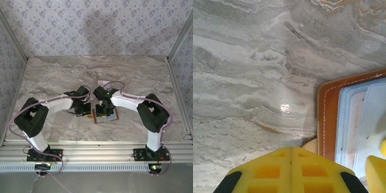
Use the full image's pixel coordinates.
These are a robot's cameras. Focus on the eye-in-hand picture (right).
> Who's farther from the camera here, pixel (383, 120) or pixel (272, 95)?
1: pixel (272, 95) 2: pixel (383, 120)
2: pixel (383, 120)
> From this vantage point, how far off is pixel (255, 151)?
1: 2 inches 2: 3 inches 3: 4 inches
3: 4 inches
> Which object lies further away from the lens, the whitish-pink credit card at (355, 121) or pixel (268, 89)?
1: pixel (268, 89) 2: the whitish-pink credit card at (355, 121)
2: the whitish-pink credit card at (355, 121)
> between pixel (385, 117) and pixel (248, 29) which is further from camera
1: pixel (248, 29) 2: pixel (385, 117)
2: pixel (385, 117)
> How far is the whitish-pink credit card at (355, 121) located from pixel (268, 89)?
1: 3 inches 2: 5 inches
1: 3 inches
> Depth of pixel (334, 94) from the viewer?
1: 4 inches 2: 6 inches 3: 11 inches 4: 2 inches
1: 4 inches
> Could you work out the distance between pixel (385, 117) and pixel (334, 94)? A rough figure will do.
2 inches
